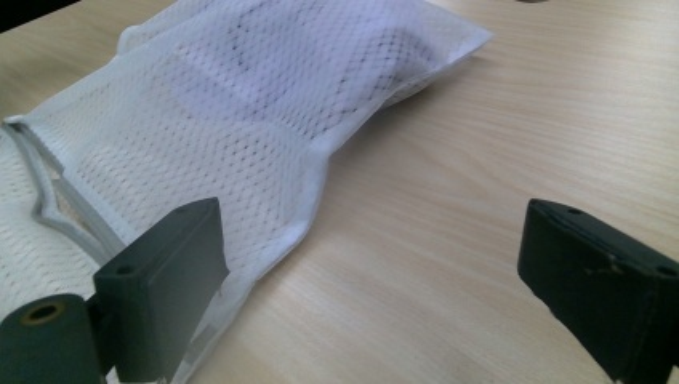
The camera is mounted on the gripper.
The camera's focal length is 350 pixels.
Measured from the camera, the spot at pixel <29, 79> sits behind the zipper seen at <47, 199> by 127 millimeters.
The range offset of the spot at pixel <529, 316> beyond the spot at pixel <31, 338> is 95 millimeters.
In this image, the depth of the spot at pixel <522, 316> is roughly 147 millimeters.
